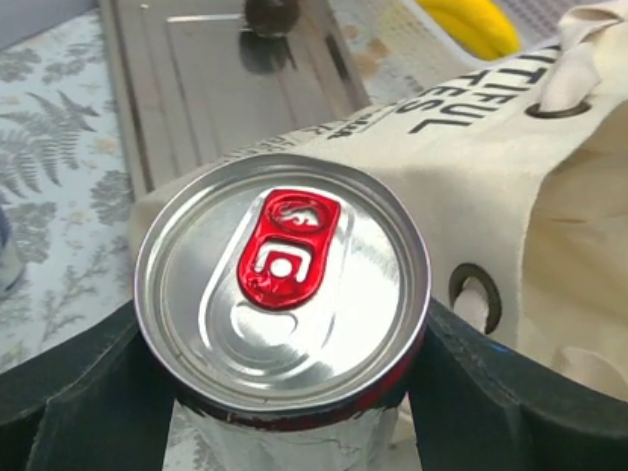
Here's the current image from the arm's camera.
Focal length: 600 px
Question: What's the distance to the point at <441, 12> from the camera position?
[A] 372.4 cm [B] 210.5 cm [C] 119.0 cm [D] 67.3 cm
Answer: [D]

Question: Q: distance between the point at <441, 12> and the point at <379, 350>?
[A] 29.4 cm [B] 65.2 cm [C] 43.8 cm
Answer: [B]

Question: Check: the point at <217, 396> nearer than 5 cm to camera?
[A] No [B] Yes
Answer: [A]

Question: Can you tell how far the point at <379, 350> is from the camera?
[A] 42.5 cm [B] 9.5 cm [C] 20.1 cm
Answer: [B]

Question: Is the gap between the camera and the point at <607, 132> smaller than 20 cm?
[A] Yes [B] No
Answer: [B]

